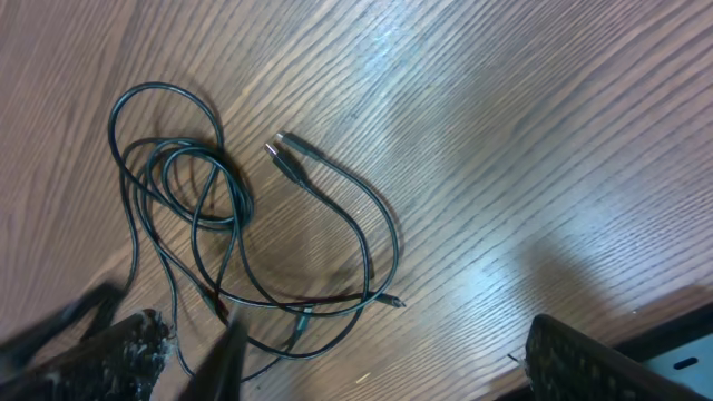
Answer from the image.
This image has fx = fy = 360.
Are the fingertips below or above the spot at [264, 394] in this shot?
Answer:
Above.
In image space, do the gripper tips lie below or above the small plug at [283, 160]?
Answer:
Below.
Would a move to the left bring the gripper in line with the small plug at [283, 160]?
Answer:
Yep
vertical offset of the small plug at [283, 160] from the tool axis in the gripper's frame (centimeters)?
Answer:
2.9 centimeters down.
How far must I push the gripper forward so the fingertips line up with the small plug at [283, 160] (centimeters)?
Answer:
22.4 centimeters forward.
